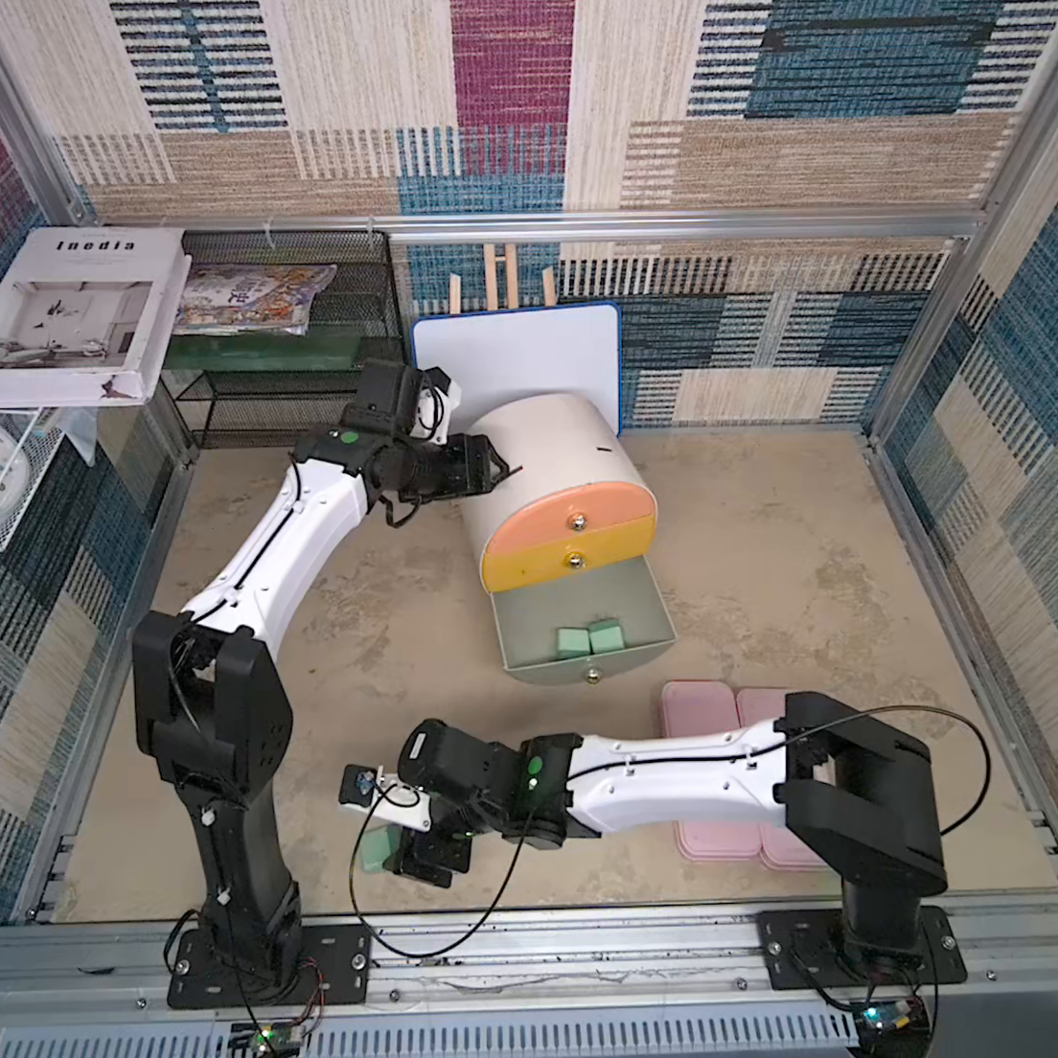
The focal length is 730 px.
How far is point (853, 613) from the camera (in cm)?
101.3
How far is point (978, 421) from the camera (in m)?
1.016
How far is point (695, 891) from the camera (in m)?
0.795
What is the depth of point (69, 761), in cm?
94.2
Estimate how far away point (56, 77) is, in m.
0.820
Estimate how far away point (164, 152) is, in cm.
88.5
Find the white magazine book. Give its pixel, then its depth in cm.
(80, 316), 76.4 cm
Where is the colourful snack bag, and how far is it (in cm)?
(260, 298), 85.3 cm
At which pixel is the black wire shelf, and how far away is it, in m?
(278, 335), 0.831 m
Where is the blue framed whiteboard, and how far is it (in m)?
(574, 351), 1.069 m
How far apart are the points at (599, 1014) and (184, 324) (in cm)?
85.6
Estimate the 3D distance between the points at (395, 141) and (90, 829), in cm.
89.7
